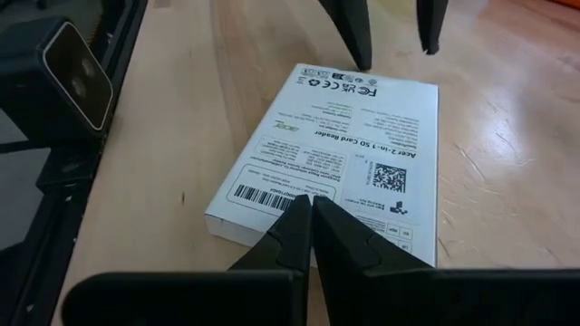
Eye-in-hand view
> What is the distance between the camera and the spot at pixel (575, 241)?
9.4 cm
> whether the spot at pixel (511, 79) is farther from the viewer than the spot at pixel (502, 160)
yes
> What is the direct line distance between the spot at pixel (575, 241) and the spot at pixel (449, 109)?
6.9 cm
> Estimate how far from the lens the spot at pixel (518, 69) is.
15.7 cm
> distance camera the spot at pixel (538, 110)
13.7 cm
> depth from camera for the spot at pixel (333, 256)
7.8 cm
